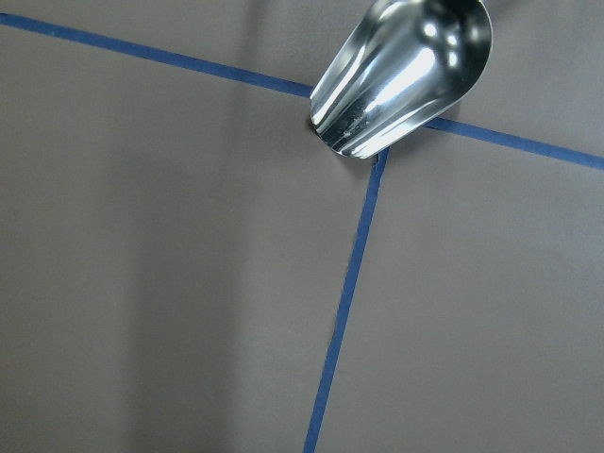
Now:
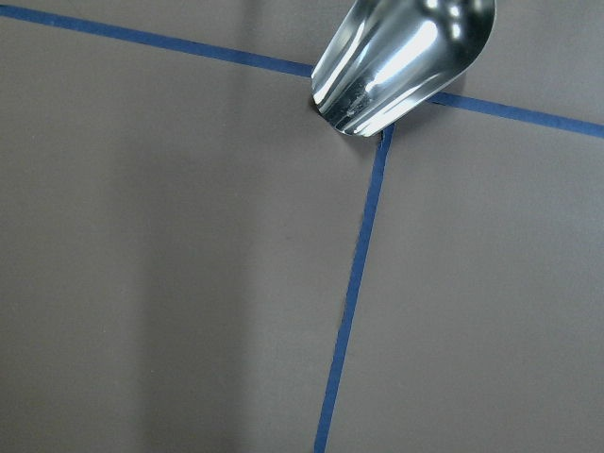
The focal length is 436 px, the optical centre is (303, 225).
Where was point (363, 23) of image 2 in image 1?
[364, 46]
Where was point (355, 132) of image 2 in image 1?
[352, 153]
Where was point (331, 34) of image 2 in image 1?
[331, 56]
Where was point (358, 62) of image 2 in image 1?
[357, 85]
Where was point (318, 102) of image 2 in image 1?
[316, 122]
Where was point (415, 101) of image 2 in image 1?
[412, 125]
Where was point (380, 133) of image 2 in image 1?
[376, 155]
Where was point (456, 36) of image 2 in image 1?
[453, 64]
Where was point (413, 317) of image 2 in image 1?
[402, 336]
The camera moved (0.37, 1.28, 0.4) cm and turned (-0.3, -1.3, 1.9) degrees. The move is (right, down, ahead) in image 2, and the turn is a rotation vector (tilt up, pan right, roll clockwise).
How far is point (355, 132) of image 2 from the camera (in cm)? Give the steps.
Match in image 1: (352, 153)
Lens distortion: small
Without the rotation = (352, 153) rotated by (0.3, 1.3, -1.9) degrees = (360, 149)
Disparity in y = 149 - 132 = 17 px
Pixels from centre = 149 - 225 = -76 px
Depth = (focal length · move down - pixels from centre · move ahead) / disparity = (436 · 1.28 - (-76) · 0.4) / 17 = (558.08 - (-30.4)) / 17 = 588.48 / 17 = 34.6 cm
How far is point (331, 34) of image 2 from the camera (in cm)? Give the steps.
Match in image 1: (331, 56)
Lens distortion: small
Without the rotation = (331, 56) rotated by (0.3, 1.3, -1.9) degrees = (335, 52)
Disparity in y = 52 - 34 = 18 px
Pixels from centre = 52 - 225 = -173 px
Depth = (focal length · move down - pixels from centre · move ahead) / disparity = (436 · 1.28 - (-173) · 0.4) / 18 = (558.08 - (-69.2)) / 18 = 627.28 / 18 = 34.8 cm
